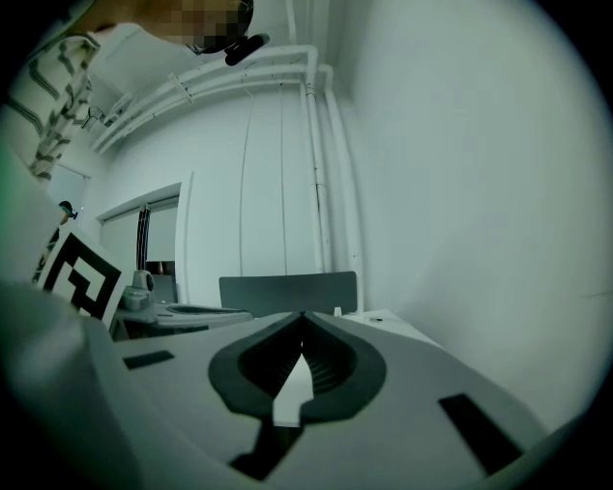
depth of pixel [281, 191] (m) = 0.947
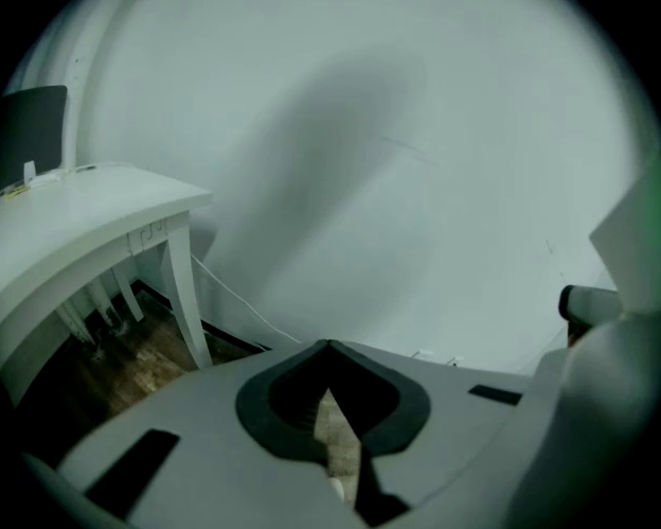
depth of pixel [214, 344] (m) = 0.642
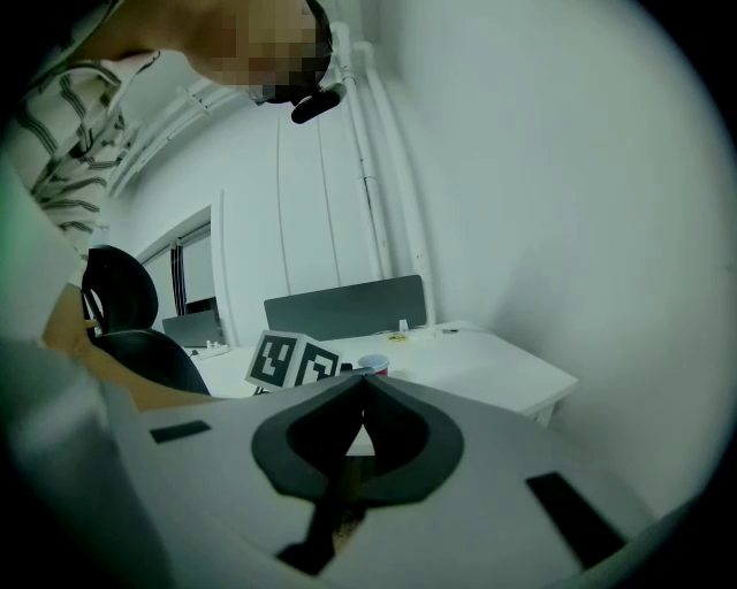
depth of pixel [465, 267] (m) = 0.856
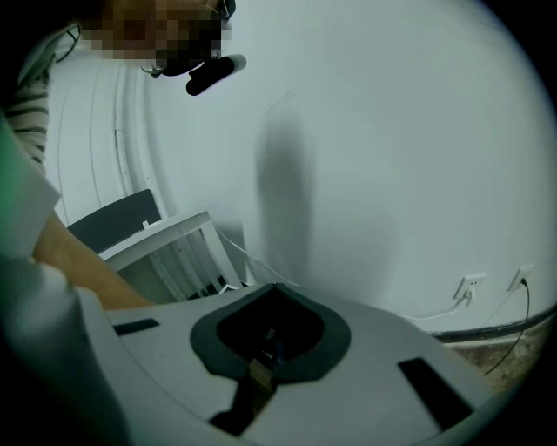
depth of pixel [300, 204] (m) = 0.409
